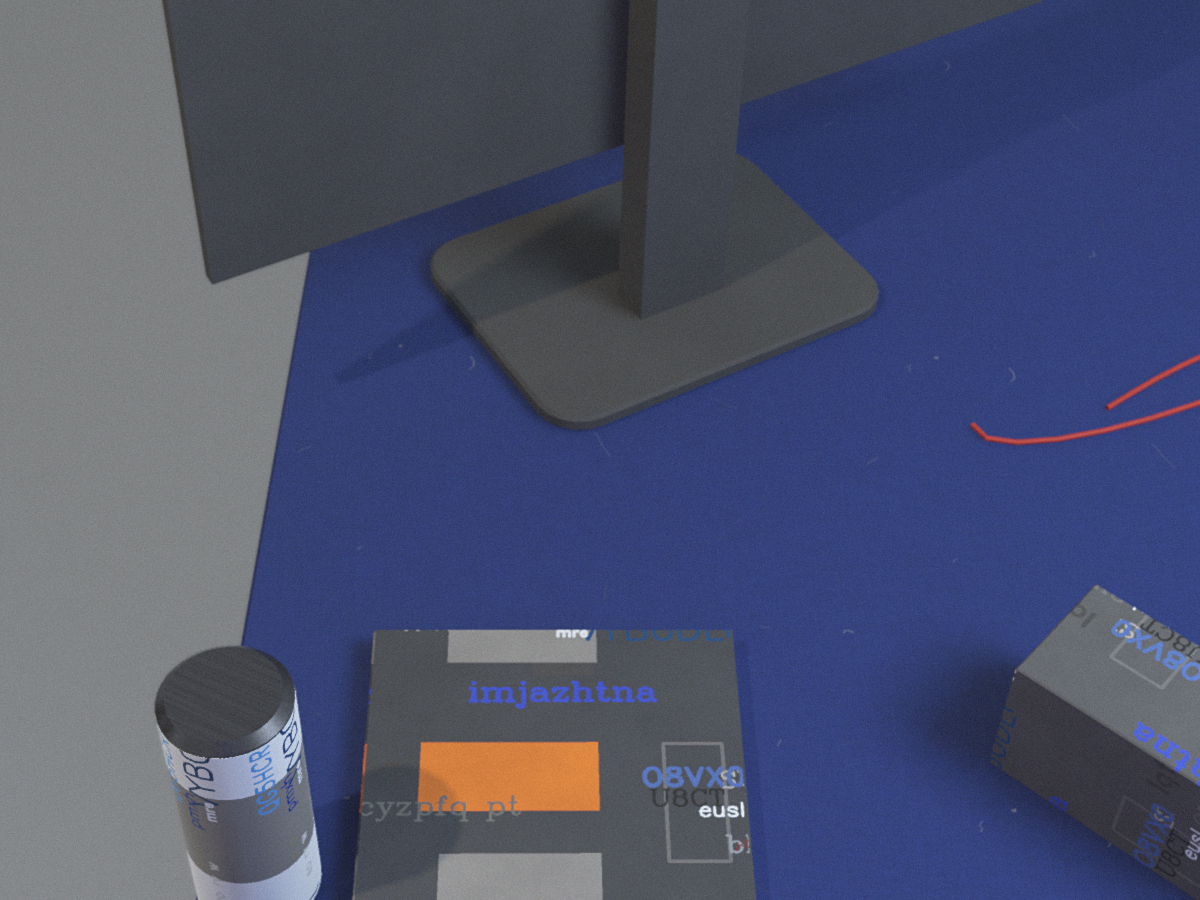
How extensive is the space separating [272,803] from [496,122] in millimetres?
374

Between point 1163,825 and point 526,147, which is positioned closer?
point 1163,825

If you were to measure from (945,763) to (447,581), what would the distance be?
255 mm

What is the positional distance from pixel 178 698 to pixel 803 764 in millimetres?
297

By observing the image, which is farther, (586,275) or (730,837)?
(586,275)

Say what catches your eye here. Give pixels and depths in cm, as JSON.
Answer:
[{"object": "can", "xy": [239, 775], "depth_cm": 72.2}]

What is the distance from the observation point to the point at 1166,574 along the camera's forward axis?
0.96m

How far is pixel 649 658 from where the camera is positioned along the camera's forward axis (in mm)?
898

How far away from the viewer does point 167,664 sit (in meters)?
2.04

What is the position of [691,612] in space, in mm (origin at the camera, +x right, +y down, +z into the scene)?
(45, 79, 935)

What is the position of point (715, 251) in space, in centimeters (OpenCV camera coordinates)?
(6.4, -11.0, 106.5)

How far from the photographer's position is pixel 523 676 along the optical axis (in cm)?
88.9

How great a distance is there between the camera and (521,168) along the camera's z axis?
98.4 cm

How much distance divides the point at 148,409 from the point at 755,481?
1.46 m

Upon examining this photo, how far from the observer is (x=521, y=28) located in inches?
36.40

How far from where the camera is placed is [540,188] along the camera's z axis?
3.827ft

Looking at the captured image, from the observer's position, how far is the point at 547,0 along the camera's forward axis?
3.025 feet

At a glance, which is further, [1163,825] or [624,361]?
[624,361]
